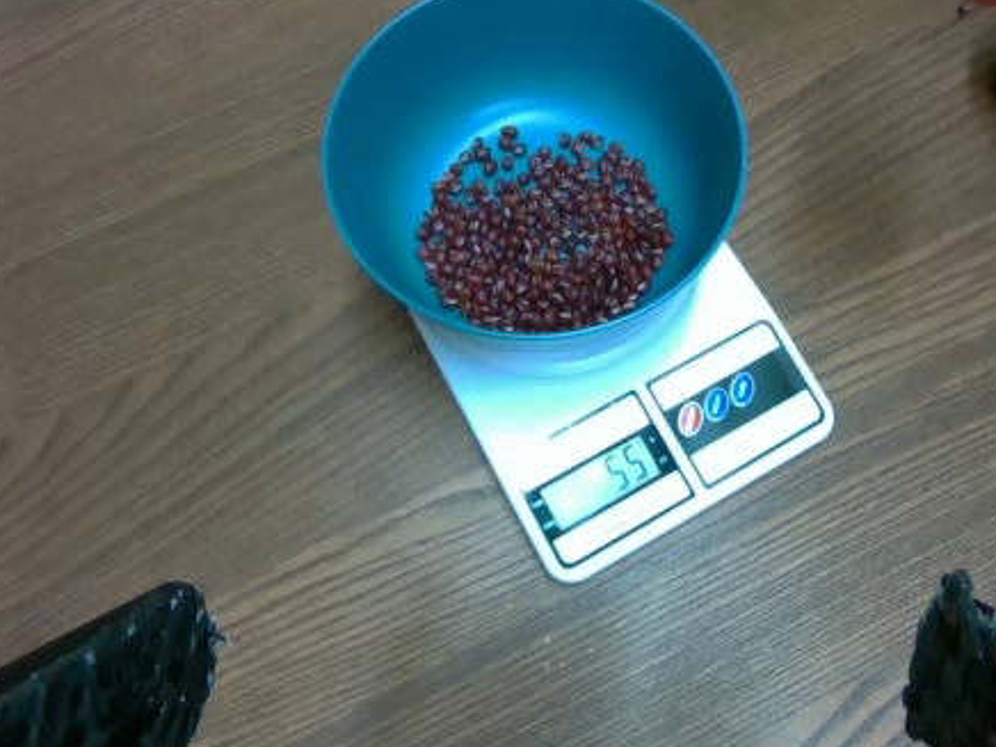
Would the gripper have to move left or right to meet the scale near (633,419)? right
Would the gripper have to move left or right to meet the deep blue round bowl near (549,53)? left
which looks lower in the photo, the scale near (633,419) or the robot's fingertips the robot's fingertips
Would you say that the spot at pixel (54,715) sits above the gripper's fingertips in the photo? no
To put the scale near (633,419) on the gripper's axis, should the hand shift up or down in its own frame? down
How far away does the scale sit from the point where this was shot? 34.2 cm
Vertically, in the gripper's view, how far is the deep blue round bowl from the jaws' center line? up: 5.0 cm
